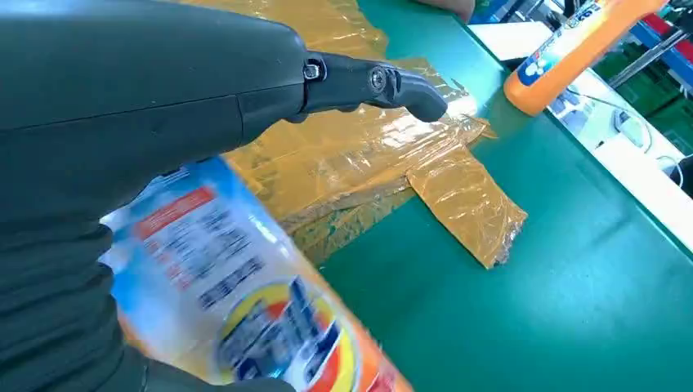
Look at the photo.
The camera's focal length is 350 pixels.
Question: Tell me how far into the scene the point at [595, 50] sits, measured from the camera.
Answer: It's 49.5 cm away.

